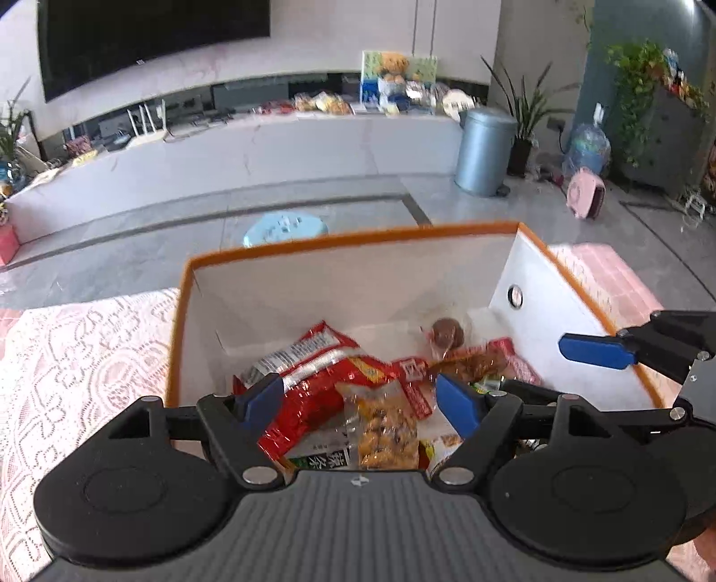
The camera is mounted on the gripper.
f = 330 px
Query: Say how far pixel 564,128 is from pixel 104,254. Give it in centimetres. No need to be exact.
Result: 267
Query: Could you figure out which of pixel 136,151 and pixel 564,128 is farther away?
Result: pixel 564,128
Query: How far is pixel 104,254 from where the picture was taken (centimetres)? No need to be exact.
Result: 107
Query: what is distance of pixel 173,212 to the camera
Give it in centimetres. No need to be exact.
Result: 127
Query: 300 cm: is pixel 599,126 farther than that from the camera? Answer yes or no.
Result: No.
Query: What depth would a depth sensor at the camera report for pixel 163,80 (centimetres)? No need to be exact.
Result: 111
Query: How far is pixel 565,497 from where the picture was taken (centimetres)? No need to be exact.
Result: 5
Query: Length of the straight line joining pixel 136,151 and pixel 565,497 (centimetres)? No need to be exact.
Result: 162
